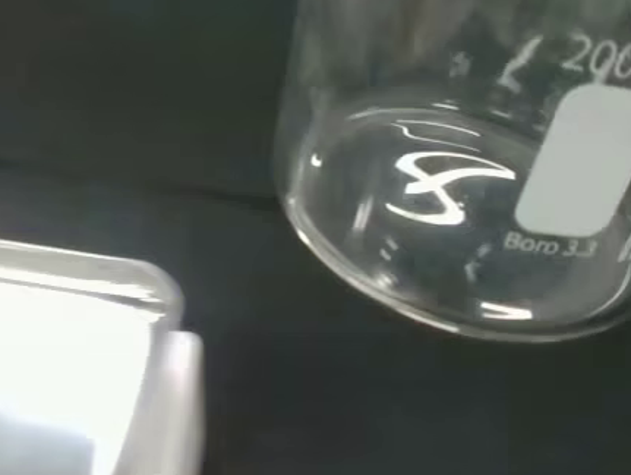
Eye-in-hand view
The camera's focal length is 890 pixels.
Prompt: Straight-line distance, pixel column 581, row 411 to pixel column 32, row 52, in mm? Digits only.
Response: 294

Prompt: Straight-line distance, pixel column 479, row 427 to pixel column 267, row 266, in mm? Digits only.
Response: 98

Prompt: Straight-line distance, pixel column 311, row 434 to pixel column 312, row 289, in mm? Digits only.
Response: 64

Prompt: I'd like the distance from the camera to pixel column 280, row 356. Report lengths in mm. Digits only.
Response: 312

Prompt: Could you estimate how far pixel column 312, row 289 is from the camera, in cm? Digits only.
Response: 33.8

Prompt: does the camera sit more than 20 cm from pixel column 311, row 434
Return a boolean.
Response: True

